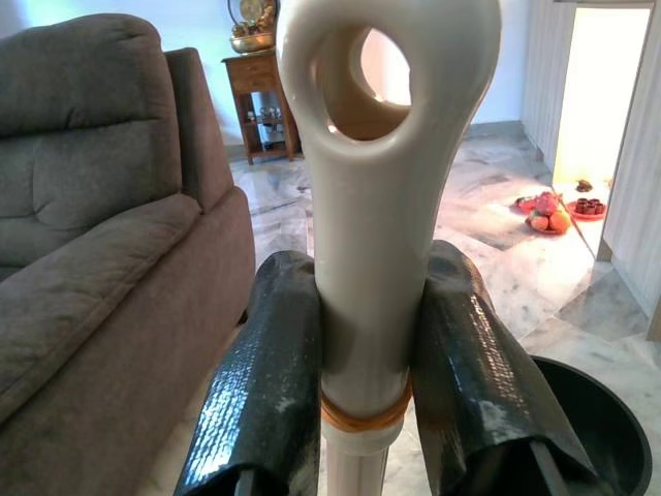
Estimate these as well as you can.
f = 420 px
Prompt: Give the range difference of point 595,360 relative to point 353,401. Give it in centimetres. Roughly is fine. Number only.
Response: 97

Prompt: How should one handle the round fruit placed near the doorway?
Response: Lift it gently, without squeezing.

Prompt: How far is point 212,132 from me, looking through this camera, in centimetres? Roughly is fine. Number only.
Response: 109

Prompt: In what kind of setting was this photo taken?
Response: It was taken inside a home, in what appears to be a living area.

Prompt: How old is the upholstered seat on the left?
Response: The age of the seat cannot be determined from the photo.

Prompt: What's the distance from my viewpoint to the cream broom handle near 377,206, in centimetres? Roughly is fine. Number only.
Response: 7

